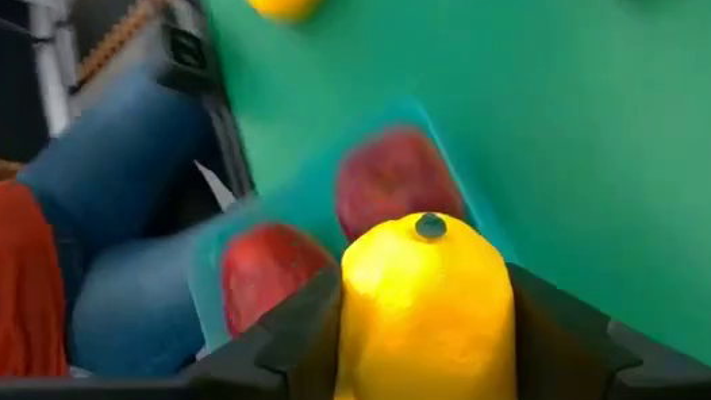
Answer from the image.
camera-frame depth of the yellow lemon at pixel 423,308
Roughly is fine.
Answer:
~0.08 meters
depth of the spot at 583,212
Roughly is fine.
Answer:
~0.22 meters
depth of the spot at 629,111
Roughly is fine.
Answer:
~0.21 meters
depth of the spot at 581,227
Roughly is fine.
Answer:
~0.22 meters
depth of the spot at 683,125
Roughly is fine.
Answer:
~0.20 meters
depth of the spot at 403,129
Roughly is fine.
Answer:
~0.20 meters
